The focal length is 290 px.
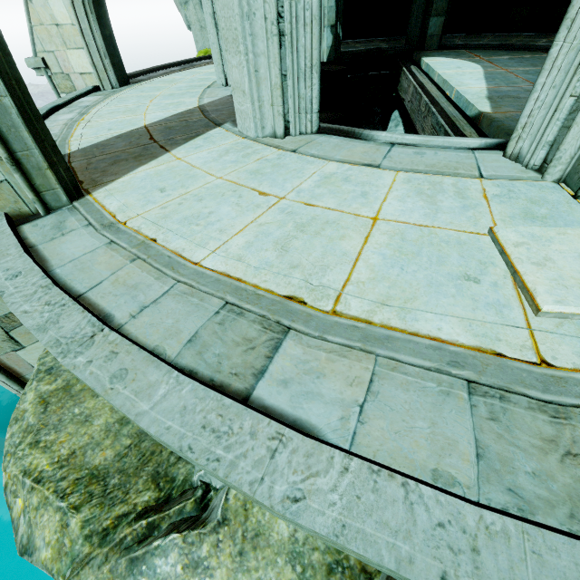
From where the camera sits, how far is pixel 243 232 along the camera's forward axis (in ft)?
7.49

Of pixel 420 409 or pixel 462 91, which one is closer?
pixel 420 409

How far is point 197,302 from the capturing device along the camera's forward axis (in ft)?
5.82

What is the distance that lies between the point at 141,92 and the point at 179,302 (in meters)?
6.88

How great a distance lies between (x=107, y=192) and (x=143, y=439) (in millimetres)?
2367

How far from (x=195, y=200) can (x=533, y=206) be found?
9.38 ft

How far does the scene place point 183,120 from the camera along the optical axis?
15.3ft

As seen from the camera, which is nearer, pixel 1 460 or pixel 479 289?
pixel 479 289

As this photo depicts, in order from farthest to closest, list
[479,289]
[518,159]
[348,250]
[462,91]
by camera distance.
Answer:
[462,91], [518,159], [348,250], [479,289]

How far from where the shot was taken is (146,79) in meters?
7.62

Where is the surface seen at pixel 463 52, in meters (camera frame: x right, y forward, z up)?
(4.95, 8.27, 6.78)

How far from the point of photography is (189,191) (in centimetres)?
284

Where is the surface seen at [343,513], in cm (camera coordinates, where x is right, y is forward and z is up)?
(17, 94, -72)

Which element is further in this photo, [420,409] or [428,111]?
[428,111]

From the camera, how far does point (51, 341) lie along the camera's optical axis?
4.92 ft

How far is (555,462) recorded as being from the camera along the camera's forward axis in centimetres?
108

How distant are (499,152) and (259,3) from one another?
115 inches

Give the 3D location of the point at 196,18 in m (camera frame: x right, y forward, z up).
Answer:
(-3.73, 11.55, 10.81)

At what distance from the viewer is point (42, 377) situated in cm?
242

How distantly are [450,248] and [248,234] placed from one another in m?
1.46

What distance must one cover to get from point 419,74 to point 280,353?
874cm

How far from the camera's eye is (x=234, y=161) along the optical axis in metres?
3.31

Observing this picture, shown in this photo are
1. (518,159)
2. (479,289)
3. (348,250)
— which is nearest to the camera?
(479,289)
